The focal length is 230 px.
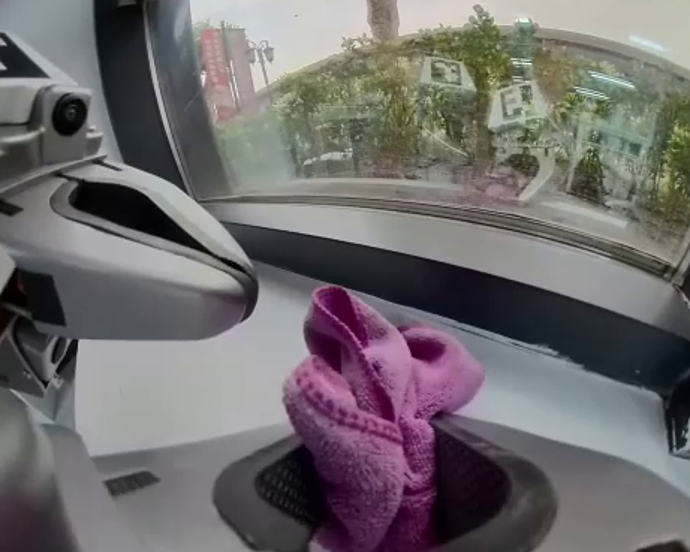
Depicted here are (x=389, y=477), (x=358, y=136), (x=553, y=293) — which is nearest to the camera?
(x=389, y=477)

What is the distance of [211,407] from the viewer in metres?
0.134

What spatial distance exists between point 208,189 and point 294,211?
456mm

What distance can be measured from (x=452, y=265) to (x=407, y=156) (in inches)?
5.16

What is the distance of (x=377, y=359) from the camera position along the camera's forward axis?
0.089m

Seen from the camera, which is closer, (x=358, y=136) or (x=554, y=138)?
(x=554, y=138)

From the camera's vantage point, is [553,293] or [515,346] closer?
[553,293]

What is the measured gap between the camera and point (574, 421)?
0.066 meters

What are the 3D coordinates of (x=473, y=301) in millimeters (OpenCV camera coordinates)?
(77, 15, 121)

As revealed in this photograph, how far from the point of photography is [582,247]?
10.7 centimetres

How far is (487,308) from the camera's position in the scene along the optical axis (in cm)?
11.7

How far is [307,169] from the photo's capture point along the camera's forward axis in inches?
11.39

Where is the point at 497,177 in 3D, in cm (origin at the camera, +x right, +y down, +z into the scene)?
(11.8, -8.3, 14.9)

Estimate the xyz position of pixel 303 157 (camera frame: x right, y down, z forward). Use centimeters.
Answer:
(-5.8, -15.5, 28.8)

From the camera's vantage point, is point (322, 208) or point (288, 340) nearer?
point (288, 340)

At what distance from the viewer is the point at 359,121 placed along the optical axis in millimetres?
210

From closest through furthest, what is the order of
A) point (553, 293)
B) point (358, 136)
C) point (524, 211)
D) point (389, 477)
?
point (389, 477)
point (553, 293)
point (524, 211)
point (358, 136)

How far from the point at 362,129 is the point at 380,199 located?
7.6 cm

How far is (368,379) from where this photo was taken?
0.082 metres

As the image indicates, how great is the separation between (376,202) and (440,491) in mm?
227

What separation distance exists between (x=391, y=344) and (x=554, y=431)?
100 millimetres

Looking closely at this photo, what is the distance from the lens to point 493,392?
9.7 cm

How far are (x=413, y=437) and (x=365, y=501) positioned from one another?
30mm
